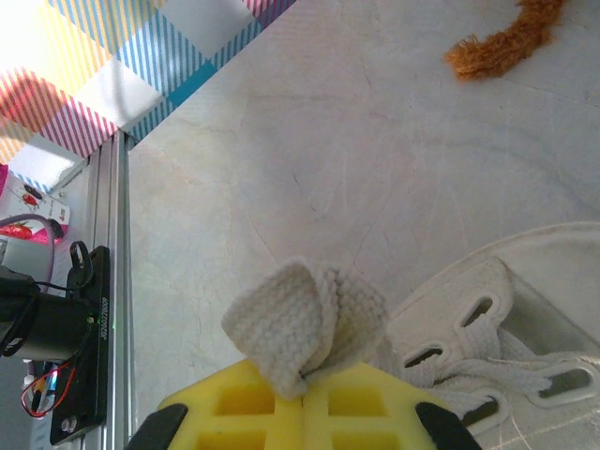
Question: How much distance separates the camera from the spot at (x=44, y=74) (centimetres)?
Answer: 48.0 centimetres.

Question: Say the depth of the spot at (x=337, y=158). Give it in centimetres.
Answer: 29.8 centimetres.

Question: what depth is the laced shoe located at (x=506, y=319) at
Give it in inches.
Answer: 5.8 inches.

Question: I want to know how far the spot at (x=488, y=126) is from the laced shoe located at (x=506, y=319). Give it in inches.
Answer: 5.6 inches.

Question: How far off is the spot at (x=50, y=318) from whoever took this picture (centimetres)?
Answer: 33.6 centimetres.

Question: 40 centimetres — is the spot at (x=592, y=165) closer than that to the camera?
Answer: Yep.

